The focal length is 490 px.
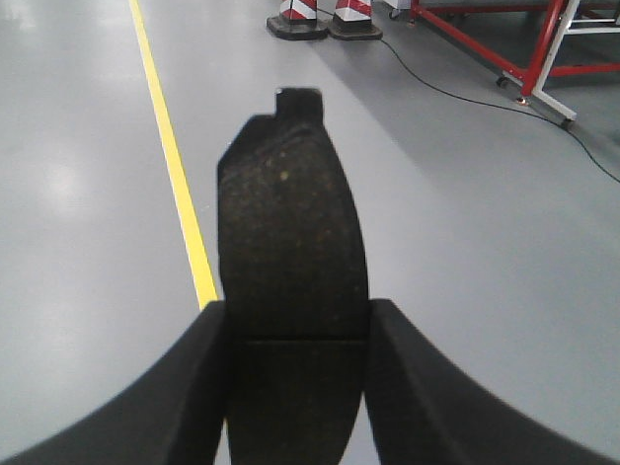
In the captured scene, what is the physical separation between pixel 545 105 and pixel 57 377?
8.377ft

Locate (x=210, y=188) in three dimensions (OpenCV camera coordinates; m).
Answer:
(-0.378, -0.169, 1.836)

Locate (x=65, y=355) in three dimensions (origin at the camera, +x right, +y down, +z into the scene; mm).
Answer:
(-624, 314, 1253)

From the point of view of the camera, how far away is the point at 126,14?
3.252 m

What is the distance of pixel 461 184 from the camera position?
6.604 ft

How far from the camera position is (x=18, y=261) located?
148.2 centimetres

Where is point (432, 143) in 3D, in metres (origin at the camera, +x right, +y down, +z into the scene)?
(0.567, -0.412, 2.250)

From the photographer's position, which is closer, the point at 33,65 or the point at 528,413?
the point at 528,413

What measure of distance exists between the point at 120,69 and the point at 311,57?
1101 mm

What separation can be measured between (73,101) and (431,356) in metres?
2.530

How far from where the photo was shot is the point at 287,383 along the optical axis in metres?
0.125

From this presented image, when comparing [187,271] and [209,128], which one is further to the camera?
[209,128]

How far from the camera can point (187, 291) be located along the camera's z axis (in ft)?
4.729

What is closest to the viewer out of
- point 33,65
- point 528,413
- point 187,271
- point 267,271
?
point 267,271

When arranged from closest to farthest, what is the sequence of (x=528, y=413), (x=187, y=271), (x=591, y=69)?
(x=528, y=413)
(x=187, y=271)
(x=591, y=69)

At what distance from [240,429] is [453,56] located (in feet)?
11.032

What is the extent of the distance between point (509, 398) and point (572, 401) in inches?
6.45

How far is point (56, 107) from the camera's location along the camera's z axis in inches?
86.98

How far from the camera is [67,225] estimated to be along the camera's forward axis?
5.301 ft

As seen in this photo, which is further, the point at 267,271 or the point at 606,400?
the point at 606,400

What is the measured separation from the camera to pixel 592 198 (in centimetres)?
200.9

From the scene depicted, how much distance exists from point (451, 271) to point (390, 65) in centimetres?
175.7

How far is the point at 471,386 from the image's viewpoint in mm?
89
